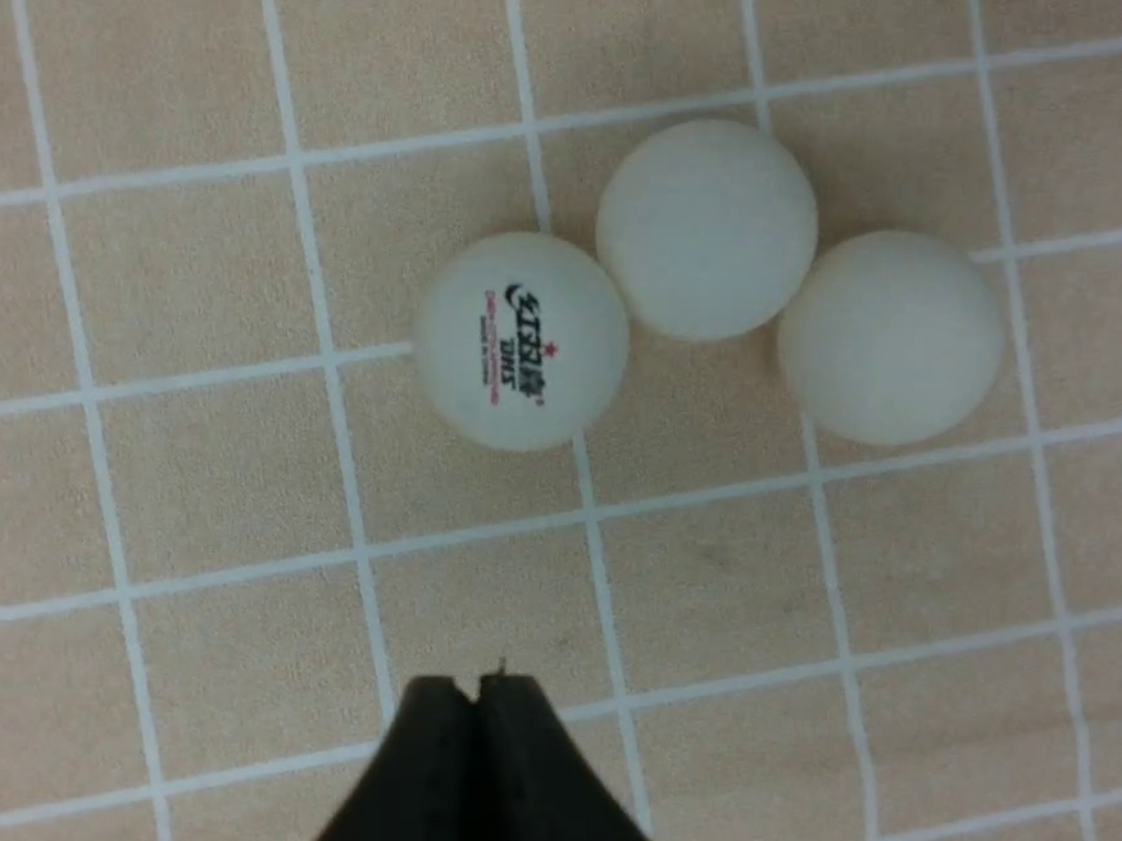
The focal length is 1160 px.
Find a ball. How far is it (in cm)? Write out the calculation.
Location: (519, 318)
Edges: (444, 419), (598, 266)
Apparent size = √((598 − 444)² + (419 − 266)²) = 217 px
Physical size ≈ 3.7 cm
Distance = focal length × physical size / apparent size = 1160 × 3.7 / 217 = 19.8 cm
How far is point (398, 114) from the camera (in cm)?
22.7
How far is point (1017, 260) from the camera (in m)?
0.239
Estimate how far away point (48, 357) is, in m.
0.222
